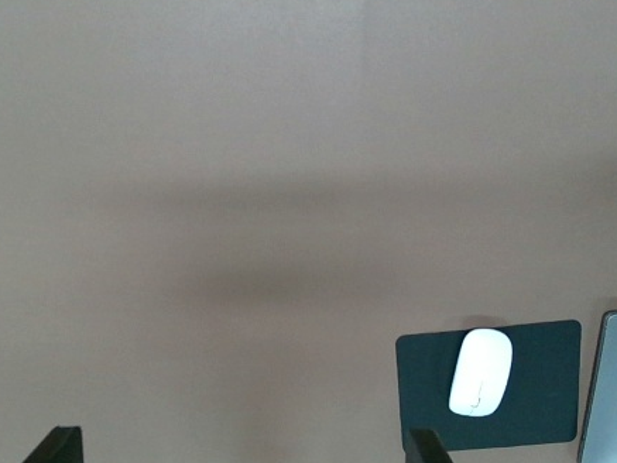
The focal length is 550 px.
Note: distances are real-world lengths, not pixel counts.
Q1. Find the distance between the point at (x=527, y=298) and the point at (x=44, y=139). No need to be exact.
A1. 0.55 m

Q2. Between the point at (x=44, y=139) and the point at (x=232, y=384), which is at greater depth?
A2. the point at (x=232, y=384)

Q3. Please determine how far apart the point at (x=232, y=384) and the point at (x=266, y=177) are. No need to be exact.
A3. 0.25 m

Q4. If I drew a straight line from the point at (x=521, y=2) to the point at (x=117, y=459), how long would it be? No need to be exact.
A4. 0.69 m

